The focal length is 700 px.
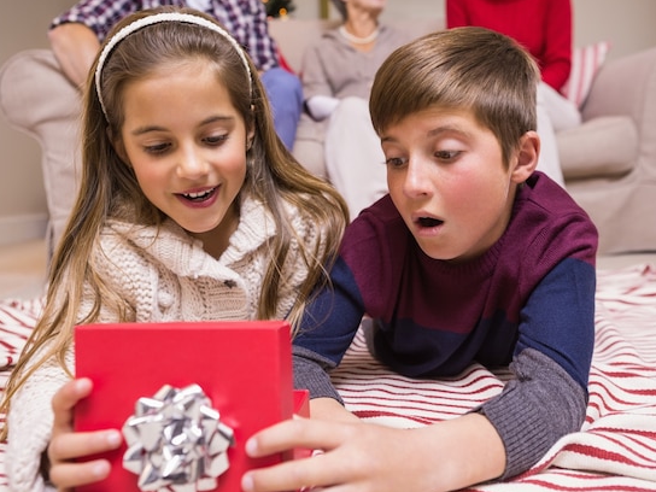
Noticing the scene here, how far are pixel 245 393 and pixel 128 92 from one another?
1.70ft

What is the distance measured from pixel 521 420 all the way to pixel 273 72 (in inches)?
61.7

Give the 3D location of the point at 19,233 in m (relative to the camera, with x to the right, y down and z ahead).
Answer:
(-1.59, -0.07, 3.66)

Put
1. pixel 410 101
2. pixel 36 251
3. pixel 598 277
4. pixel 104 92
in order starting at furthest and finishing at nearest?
pixel 36 251, pixel 598 277, pixel 104 92, pixel 410 101

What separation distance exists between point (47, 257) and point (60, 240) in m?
1.07

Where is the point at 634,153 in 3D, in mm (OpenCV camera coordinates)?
(1024, -308, 2308)

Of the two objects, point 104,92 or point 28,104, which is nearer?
point 104,92

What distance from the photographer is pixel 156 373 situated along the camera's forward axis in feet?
1.87

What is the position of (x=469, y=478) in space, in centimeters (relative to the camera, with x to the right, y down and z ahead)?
(13, 21, 63)

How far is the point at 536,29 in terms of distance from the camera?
2585mm

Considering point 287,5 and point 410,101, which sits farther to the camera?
point 287,5

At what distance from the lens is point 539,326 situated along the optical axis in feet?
2.59

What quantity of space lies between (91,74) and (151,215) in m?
0.21

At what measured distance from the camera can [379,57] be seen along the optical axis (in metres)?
2.56

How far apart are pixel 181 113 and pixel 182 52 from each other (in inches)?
3.8

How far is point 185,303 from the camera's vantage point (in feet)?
3.32

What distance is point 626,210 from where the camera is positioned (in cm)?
231

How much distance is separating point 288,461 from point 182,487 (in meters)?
0.08

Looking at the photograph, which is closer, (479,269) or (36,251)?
(479,269)

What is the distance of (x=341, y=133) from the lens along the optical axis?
2006mm

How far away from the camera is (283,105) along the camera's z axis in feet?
6.54

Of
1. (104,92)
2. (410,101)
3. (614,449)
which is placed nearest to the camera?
(614,449)

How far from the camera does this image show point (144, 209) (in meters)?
1.02
